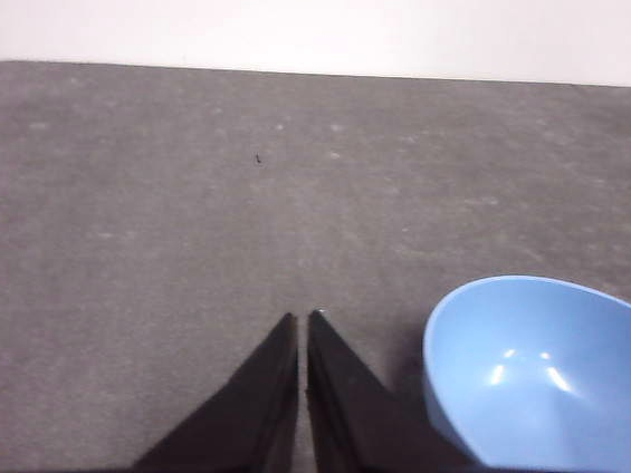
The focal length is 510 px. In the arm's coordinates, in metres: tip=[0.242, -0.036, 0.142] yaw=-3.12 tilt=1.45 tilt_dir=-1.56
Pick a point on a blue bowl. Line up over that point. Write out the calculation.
Blue bowl: at (545, 378)
Going straight down, the gripper lands: below the picture
Gap right in the picture ≈ 0.136 m
Gap up in the picture ≈ 0.102 m
Picture right, in the arm's axes = (cos(yaw), sin(yaw)) = (cos(-3.12), sin(-3.12)) = (-1.000, -0.022)
Picture up, in the arm's axes = (-sin(yaw), cos(yaw)) = (0.022, -1.000)
Move = gap right × picture right + gap up × picture up = 0.136 × (-1.000, -0.022) + 0.102 × (0.022, -1.000) = (-0.134, -0.105) m
Target = tip + move = (0.242, -0.036) + (-0.134, -0.105) = (0.108, -0.141) m
Distance to move = √((-0.134)² + (-0.105)²) = 0.170 m
Lined up before the move (within 0.02 m)? 0.170 ≥ 0.02, so no
